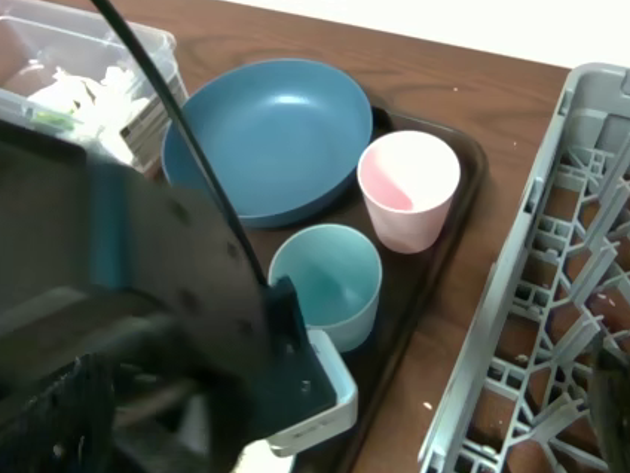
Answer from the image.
If the robot picked up the brown tray seen at (410, 271), which way would it have to carry it in the image to reach the cup, down or up?
Answer: up
In the camera image, which side of the cup is the gripper on: left or right?
Answer: left
Moving right, would the gripper be retreating from the brown tray seen at (410, 271)? True or false?
Answer: false
Does a forward translation of 60 cm leave the gripper's fingertips short of the point level with the cup? True or false?
Answer: false
Is 10 cm forward too short, in the sense that the gripper's fingertips would stop short of the brown tray seen at (410, 271)? True or false?
Answer: true
